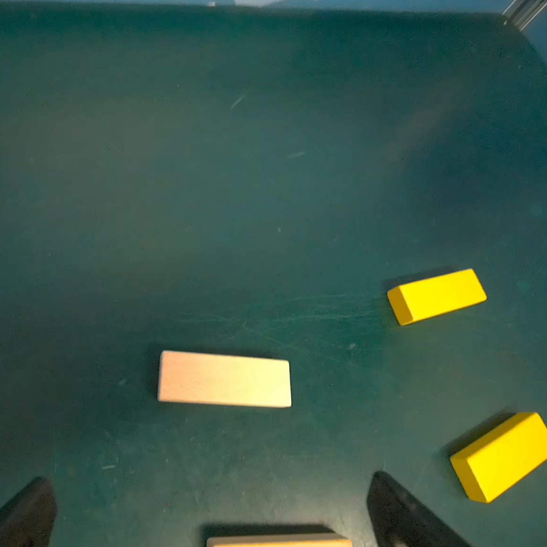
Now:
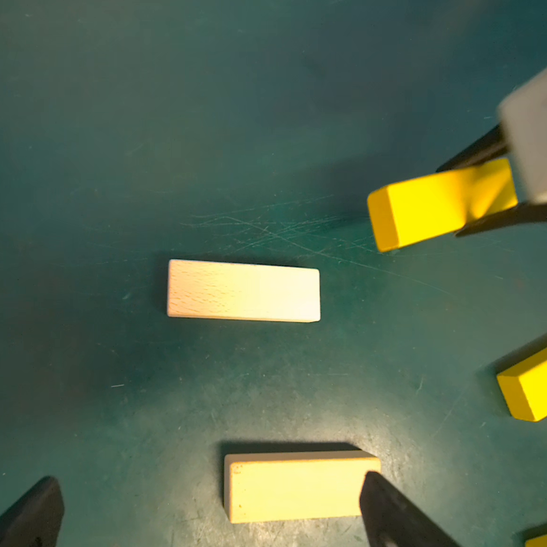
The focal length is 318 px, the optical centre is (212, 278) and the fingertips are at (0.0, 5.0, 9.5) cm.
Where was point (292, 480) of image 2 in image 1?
out of view
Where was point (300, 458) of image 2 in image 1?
[278, 541]
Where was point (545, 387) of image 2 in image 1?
[491, 469]
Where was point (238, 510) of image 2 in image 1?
out of view
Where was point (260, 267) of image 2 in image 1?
[239, 358]
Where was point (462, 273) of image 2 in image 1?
[409, 365]
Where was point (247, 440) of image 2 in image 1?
[228, 522]
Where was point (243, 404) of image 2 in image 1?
[225, 486]
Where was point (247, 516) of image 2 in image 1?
out of view
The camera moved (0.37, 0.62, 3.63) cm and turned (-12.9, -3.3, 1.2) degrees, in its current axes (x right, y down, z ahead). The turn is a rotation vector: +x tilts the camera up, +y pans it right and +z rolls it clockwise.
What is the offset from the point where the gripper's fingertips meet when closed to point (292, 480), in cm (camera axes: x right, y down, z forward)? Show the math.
Match in image 1: out of view, so can't triangulate
Estimated depth: about 16.8 cm
Right of the camera: about 4.2 cm
Down from the camera: about 10.0 cm
From the fingertips = (right, down, depth) - fingertips = (4.2, 10.0, 16.8) - (0.0, 5.0, 9.5) = (4.2, 5.0, 7.3) cm
Between the fingers? no
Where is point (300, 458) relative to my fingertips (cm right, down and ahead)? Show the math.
Match in image 1: (278, 541)
Lens distortion: small, but non-square pixels can throw off triangulation
Estimated depth: about 17.3 cm
Right of the camera: about 4.8 cm
Down from the camera: about 9.2 cm
From the fingertips = (right, down, depth) - fingertips = (4.8, 9.2, 17.3) - (0.0, 5.0, 9.5) = (4.8, 4.2, 7.8) cm
Between the fingers? no
